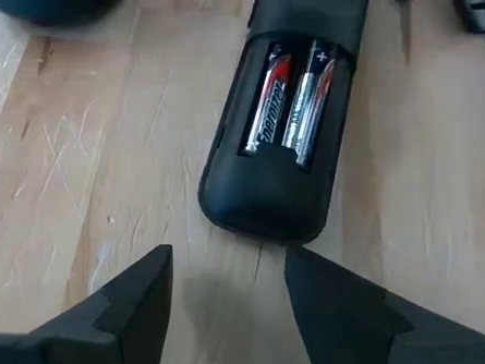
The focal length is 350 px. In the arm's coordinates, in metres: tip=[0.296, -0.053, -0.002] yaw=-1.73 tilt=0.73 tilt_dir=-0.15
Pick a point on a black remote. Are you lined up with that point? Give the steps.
Black remote: at (274, 163)
Going straight down, the gripper lands at: (227, 267)
Offset right in the image ≈ 0.015 m
Offset up in the image ≈ 0.029 m
Image right, in the arm's axes = (cos(yaw), sin(yaw)) = (cos(-1.73), sin(-1.73)) = (-0.159, -0.987)
Image up, in the arm's axes = (-sin(yaw), cos(yaw)) = (0.987, -0.159)
Move = offset right · image right + offset up · image up = 0.015 · (-0.159, -0.987) + 0.029 · (0.987, -0.159) = (0.026, -0.019) m
Goal = tip + move = (0.296, -0.053) + (0.026, -0.019) = (0.322, -0.072) m
Length of the move = √(0.026² + (-0.019)²) = 0.032 m
Lined up (within 0.02 m)? 0.032 ≥ 0.02, so no
